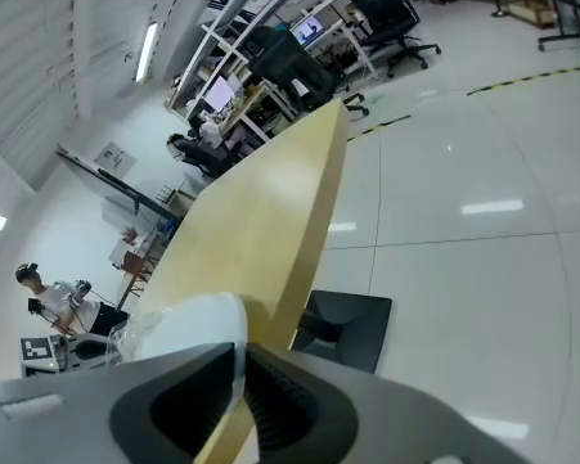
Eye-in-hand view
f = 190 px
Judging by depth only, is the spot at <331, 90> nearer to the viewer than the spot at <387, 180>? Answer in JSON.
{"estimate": false}
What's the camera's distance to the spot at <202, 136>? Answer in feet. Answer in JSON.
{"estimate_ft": 7.3}
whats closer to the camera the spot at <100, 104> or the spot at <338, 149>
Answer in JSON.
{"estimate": "spot at <338, 149>"}
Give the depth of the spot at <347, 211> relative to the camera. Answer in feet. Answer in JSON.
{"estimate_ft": 4.0}
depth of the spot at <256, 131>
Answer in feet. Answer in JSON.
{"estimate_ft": 7.6}
